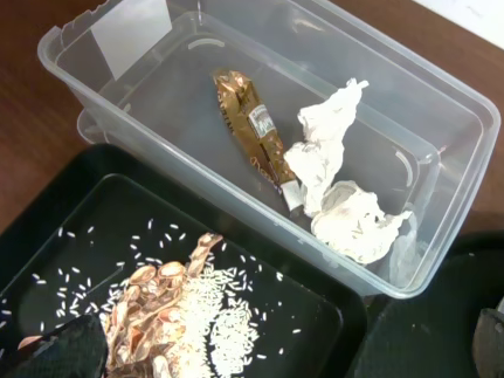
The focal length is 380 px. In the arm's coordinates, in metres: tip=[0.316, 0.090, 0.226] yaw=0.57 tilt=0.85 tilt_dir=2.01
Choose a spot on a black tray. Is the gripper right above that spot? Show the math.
Black tray: pixel (109, 201)
Where the gripper would land: (249, 345)
Offset right in the image: about -0.129 m
Offset up in the image: about 0.117 m
Image right, in the arm's axes = (cos(yaw), sin(yaw)) = (cos(0.57), sin(0.57)) = (0.842, 0.540)
Image up, in the arm's axes = (-sin(yaw), cos(yaw)) = (-0.540, 0.842)
Move = offset right * image right + offset up * image up = -0.129 * (0.842, 0.540) + 0.117 * (-0.540, 0.842) = (-0.172, 0.029) m
Goal = tip + move = (0.316, 0.090) + (-0.172, 0.029) = (0.144, 0.119) m
Distance to move = sqrt((-0.172)^2 + 0.029^2) = 0.174 m
Lined up (within 0.02 m)? 0.174 >= 0.02, so no
